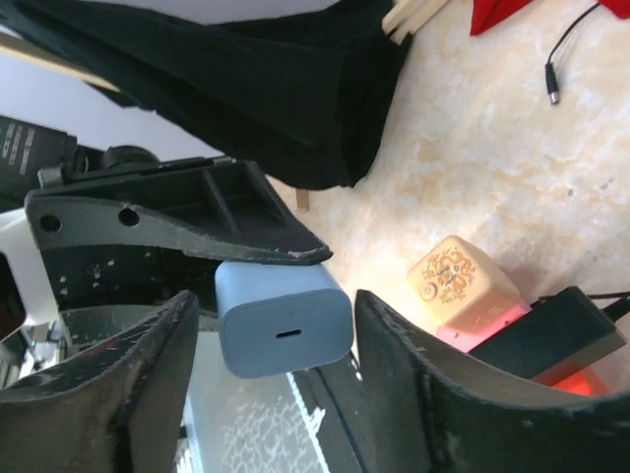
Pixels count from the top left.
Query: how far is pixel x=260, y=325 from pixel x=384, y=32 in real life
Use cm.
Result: About 49.5 cm
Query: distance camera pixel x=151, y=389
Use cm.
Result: About 8.3 cm
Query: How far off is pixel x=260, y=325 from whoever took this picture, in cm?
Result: About 13.1 cm
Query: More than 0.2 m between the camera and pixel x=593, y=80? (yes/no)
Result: Yes
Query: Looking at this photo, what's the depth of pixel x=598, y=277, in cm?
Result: About 33.4 cm
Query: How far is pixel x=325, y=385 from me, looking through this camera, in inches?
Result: About 21.9 in
